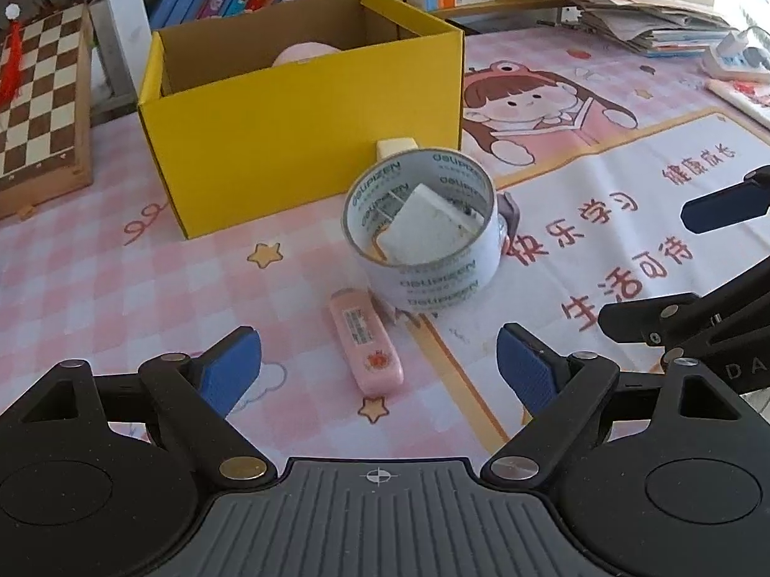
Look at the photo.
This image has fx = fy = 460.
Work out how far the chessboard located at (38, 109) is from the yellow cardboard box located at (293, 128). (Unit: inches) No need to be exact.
13 inches
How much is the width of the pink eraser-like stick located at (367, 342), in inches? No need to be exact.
1 inch
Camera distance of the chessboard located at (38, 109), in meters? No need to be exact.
0.39 meters
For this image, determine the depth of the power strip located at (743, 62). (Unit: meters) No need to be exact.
0.53 meters
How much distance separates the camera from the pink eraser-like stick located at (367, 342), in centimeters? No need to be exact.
24 centimeters
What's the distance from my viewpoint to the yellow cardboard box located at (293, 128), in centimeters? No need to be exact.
31 centimeters
